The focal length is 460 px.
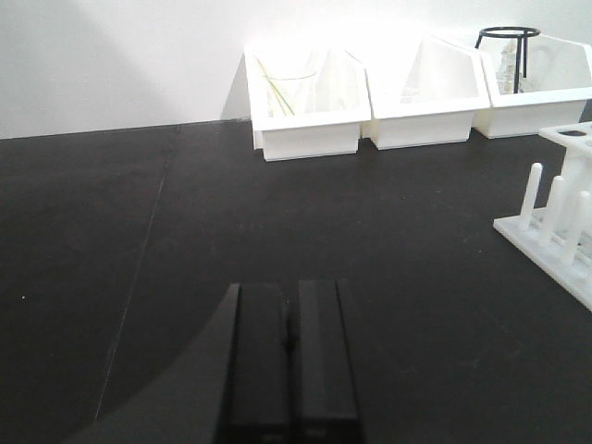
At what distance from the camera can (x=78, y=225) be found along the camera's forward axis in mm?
510

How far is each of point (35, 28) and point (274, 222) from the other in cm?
52.2

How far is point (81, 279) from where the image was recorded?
420 millimetres

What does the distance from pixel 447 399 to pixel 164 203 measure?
37.6 cm

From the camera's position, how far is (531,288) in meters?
0.371

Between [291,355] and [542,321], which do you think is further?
[542,321]

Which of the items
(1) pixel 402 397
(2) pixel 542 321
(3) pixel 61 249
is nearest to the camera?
(1) pixel 402 397

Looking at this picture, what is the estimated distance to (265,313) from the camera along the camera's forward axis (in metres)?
0.100

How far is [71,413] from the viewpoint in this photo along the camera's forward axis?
294 mm

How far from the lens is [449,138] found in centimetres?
64.4

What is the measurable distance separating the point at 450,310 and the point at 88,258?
0.335m

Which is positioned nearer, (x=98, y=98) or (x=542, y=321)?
(x=542, y=321)

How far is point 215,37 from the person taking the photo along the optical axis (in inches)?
29.40

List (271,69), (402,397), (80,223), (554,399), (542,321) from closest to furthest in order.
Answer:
(402,397), (554,399), (542,321), (80,223), (271,69)

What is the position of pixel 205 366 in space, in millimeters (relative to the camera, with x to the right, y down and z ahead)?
(-14, 29, 80)

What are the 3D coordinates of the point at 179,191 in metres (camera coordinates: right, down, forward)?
(-0.131, -0.015, 0.570)

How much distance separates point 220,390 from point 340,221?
16.32 inches

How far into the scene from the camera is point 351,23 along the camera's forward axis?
0.760 m

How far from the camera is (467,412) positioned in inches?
10.92

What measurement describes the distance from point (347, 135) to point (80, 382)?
1.430 ft

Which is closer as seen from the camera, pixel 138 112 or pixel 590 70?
pixel 590 70

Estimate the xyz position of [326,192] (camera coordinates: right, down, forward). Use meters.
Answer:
(0.048, -0.012, 0.541)

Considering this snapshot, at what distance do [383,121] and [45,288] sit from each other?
1.447 ft
